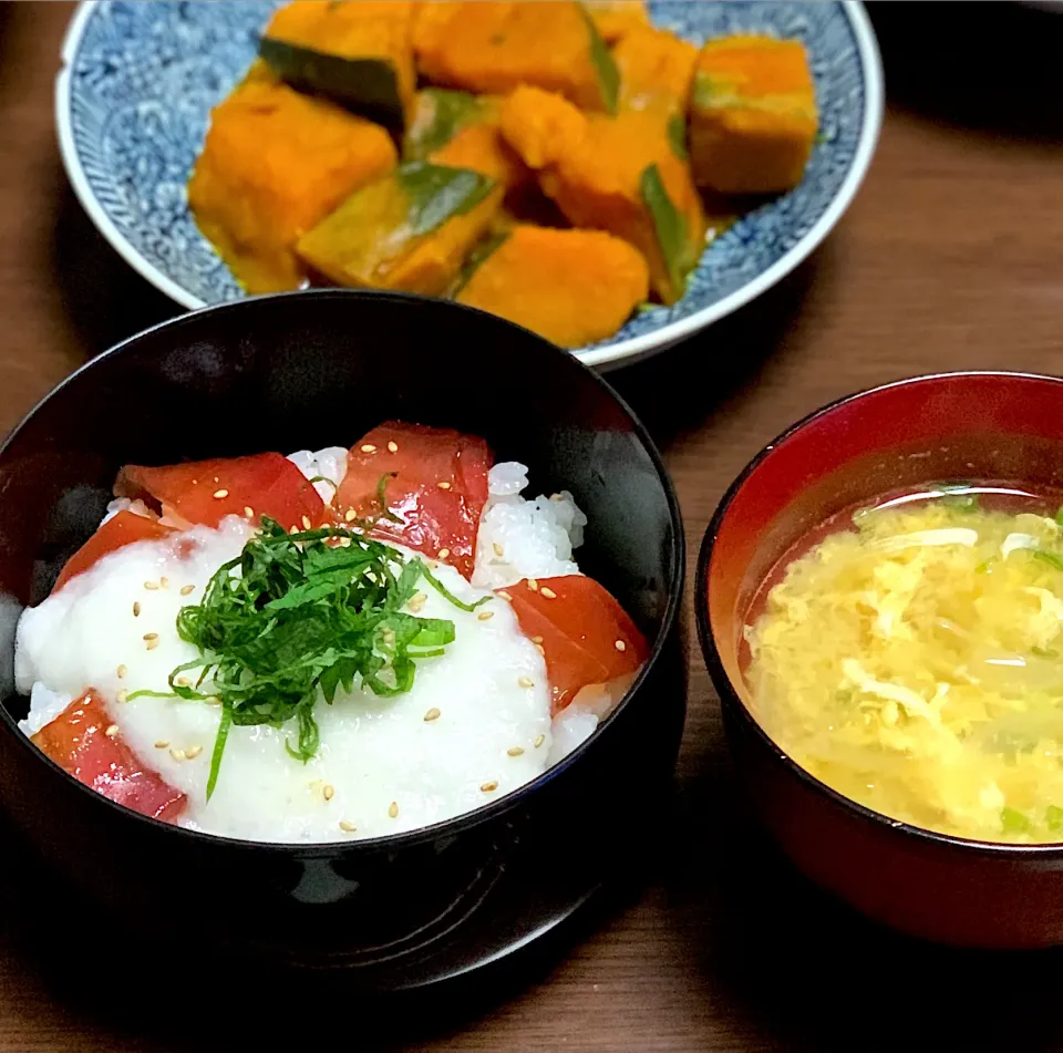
Next, the distance between the simmered kabocha pumpkin seen at (277,176) and the white rice seen at (344,730). Reply in plain English. -> Around 16.4 centimeters, point to point.
Does the width of the simmered kabocha pumpkin seen at (277,176) exceed 2 centimeters? -> yes
I need the length of the shredded shiso leaf. Reply in plain English. -> That's around 6.2 centimeters.
Please, the length of the white rice seen at (344,730)? Reply in plain English. -> That's around 10.1 centimeters.
